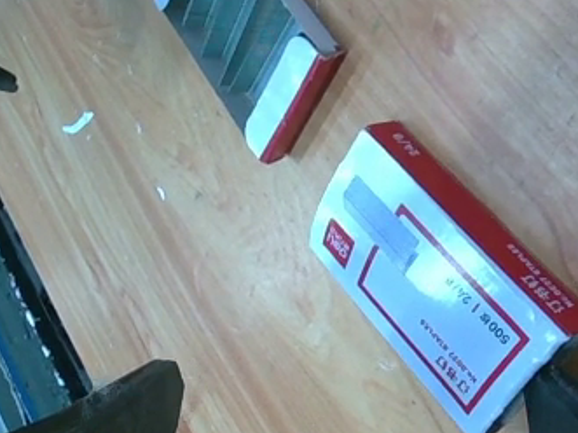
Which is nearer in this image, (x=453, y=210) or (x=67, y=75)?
(x=453, y=210)

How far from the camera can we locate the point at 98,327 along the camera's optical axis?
13.09 inches

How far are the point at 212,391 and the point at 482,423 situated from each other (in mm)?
136

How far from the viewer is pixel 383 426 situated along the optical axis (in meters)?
0.185

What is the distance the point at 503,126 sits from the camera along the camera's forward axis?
0.143m

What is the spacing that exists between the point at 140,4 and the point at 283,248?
4.19 inches

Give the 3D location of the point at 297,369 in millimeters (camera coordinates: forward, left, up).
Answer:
(213, -3, -48)

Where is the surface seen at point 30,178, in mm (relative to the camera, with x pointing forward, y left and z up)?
(368, 130, 18)

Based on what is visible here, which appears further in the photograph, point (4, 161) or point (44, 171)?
point (4, 161)

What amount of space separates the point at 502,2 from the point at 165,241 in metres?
0.166

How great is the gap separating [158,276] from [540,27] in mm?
186

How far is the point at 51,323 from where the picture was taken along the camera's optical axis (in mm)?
395

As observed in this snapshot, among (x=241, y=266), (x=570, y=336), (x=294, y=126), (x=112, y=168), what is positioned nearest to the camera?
(x=570, y=336)

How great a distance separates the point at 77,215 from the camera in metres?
0.329

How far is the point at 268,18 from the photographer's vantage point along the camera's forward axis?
0.187m

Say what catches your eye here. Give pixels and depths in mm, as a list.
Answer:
- white-and-red box (447, 287): 145 mm

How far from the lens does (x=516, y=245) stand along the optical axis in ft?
0.461

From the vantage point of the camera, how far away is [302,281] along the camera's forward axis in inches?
8.07
